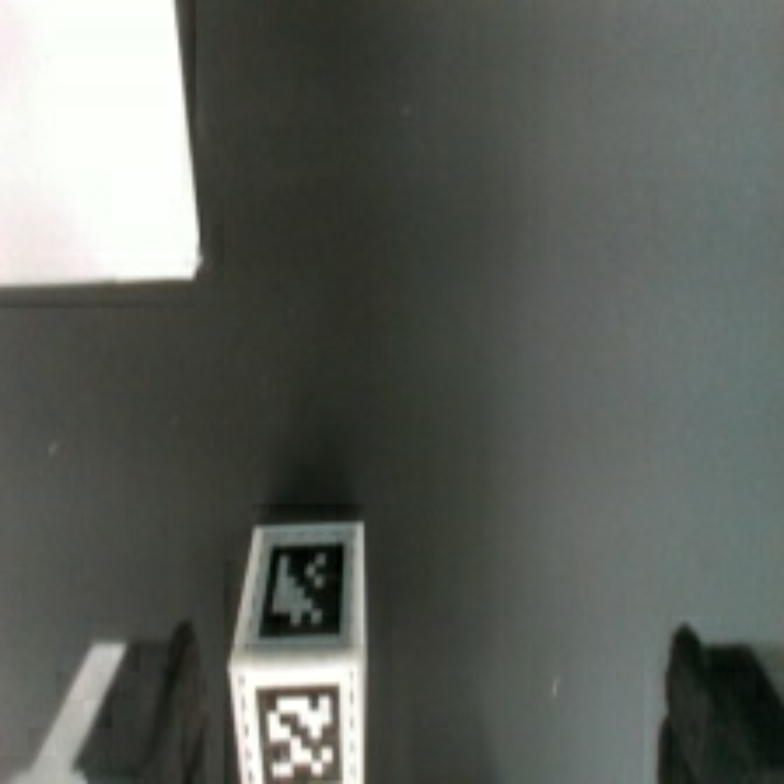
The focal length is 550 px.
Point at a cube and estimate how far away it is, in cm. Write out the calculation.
Location: (299, 663)
Endpoints: (232, 652), (365, 652)
Size in pixels = 365 - 232 = 133 px
True size ≈ 3.2 cm
Distance = focal length × true size / size in pixels = 550 × 3.2 / 133 = 13.2 cm
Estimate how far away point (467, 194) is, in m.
0.133
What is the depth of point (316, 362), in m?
0.143
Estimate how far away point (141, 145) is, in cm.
12.6
